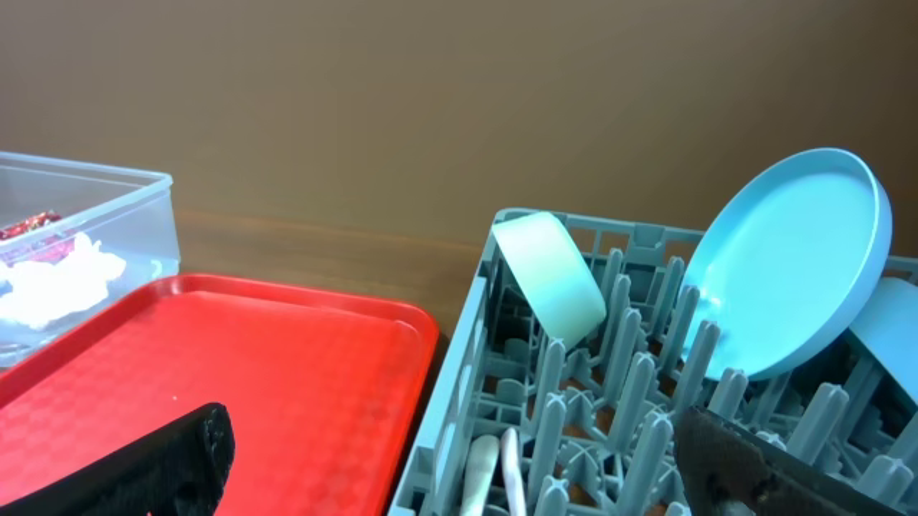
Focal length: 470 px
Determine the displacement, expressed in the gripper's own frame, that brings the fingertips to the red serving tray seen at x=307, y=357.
126 mm to the left, 170 mm down, 250 mm forward
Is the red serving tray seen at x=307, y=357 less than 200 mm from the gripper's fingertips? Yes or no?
no
